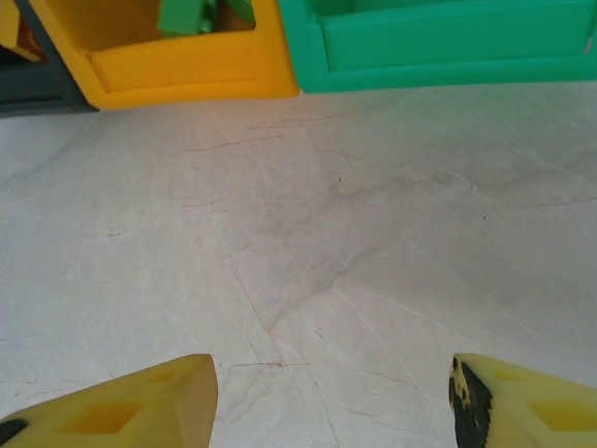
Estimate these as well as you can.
| the yellow bin at <99, 16> lateral side vs the fingertips | left |
| gripper line to the yellow bin at <99, 16>, vertical (wrist cam) (inches; use signs: + is up) | 3.0 |
| the yellow bin at <99, 16> along-axis offset from the fingertips (inches) | 6.4 |
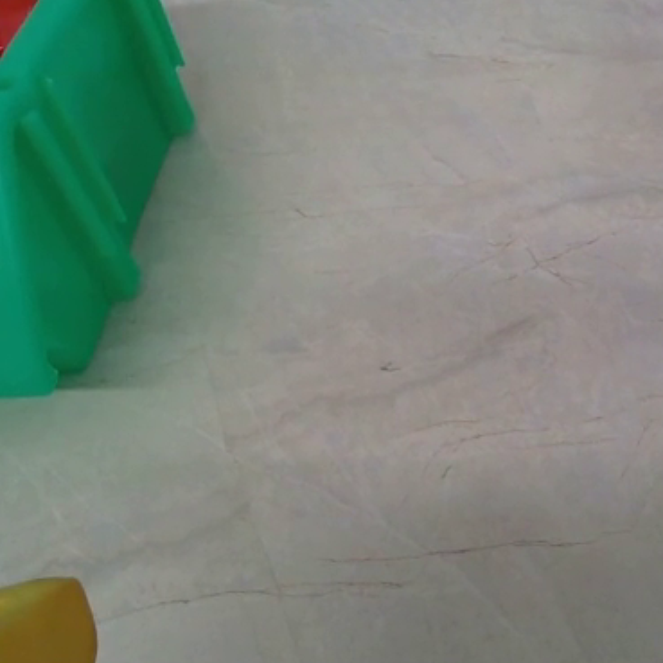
| the green bin at <81, 110> lateral side vs the fingertips | left |
| gripper line to the green bin at <81, 110>, vertical (wrist cam) (inches; count up as positive) | 1.7 |
| the green bin at <81, 110> along-axis offset from the fingertips (inches) | 5.9 |
